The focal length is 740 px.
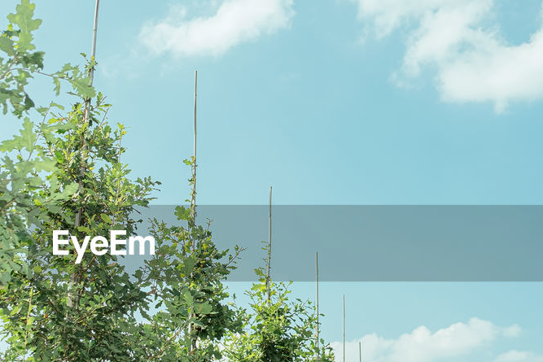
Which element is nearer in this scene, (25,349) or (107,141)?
(25,349)

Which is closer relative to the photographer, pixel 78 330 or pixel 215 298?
pixel 78 330

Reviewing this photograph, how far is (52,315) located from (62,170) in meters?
2.51

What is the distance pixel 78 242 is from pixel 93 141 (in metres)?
1.83

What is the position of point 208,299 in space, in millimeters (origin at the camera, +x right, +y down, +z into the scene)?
(-1310, 2458, 15151)

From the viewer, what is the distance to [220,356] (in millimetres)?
14891

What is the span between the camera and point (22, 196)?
5977 mm

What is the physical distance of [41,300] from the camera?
11.0 m

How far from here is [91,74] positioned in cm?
1338

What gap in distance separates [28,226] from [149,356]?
514cm

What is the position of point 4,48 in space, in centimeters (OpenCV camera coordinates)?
(-228, -114, 622)

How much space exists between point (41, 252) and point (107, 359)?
2.03 m

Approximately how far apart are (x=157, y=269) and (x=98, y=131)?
2.74m

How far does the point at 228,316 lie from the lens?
52.5 ft

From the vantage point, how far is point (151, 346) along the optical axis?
1122cm

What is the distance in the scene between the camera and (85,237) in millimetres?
11838

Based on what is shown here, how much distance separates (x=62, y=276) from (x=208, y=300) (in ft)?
13.8

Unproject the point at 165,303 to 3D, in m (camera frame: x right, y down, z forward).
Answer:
(-1.65, 1.91, 11.41)

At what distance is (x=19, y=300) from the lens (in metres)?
11.2

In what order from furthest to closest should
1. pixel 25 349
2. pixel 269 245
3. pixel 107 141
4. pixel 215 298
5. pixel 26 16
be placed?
pixel 269 245 → pixel 215 298 → pixel 107 141 → pixel 25 349 → pixel 26 16

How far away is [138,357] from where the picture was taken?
11.0 metres

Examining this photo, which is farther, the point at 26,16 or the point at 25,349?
the point at 25,349

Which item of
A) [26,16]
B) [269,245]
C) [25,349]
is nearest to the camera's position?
[26,16]
